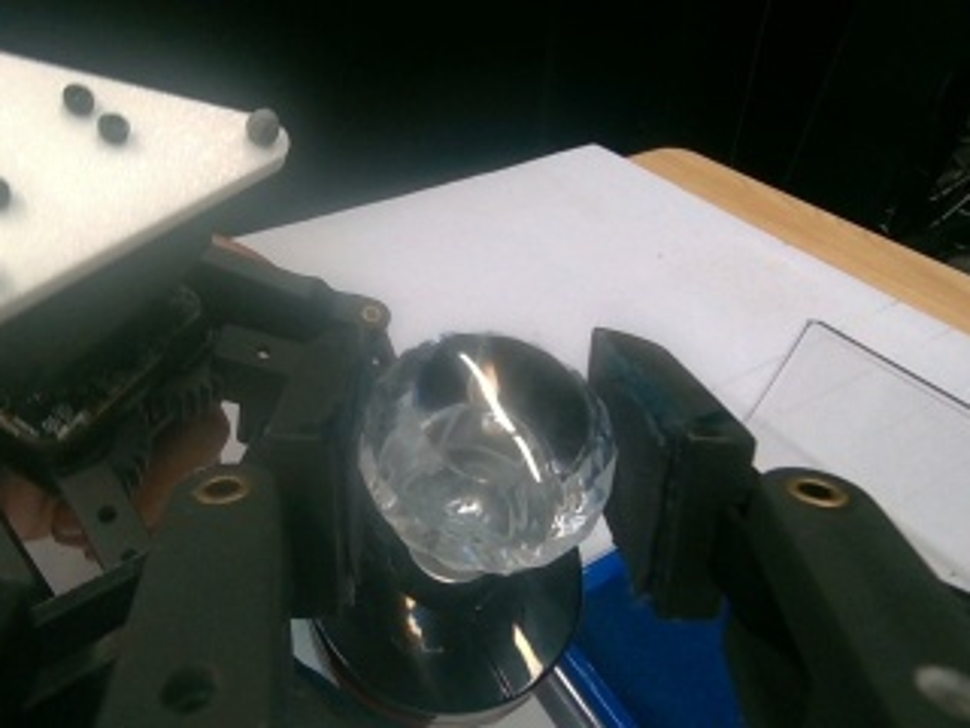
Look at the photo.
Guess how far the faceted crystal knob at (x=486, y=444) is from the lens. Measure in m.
0.087 m

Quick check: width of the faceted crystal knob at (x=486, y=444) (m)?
0.033 m

